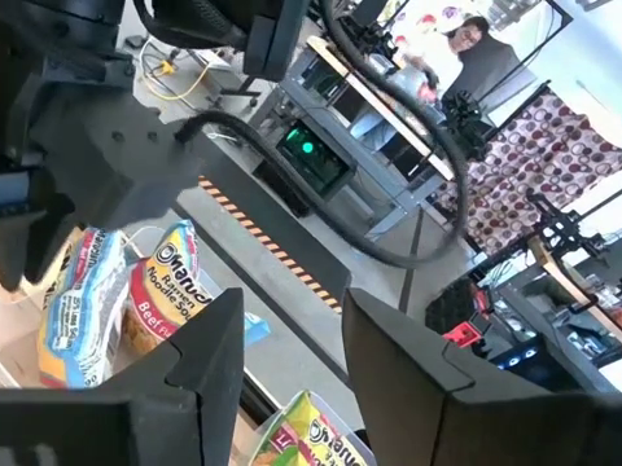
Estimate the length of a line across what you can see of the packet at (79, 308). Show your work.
Physical size ≈ 5.7 cm
Edge pixels: (44, 302), (120, 316)
Apparent size = √((120 − 44)² + (316 − 302)²) = 77 px
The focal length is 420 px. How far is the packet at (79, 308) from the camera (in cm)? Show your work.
Depth = focal length × physical size ÷ apparent size = 420 × 5.7 ÷ 77 = 31.1 cm
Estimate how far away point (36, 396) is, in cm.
3.5
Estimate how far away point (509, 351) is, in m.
2.834
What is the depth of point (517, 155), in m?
3.403
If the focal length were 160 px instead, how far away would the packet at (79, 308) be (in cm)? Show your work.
Depth = focal length × physical size ÷ apparent size = 160 × 5.7 ÷ 77 = 11.8 cm
